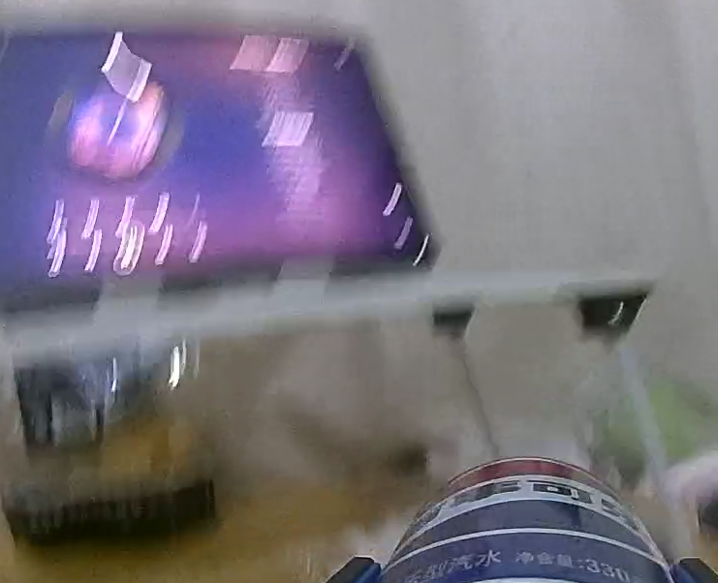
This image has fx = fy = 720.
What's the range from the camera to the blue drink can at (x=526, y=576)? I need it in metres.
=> 0.085 m.
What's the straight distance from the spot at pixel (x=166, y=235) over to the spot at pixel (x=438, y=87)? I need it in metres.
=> 0.505 m.
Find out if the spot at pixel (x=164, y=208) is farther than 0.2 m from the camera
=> Yes.
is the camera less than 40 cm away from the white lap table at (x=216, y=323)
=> Yes.
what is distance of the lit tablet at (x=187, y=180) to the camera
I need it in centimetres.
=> 33.2 cm.
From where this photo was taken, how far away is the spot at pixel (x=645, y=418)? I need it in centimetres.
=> 35.5 cm.
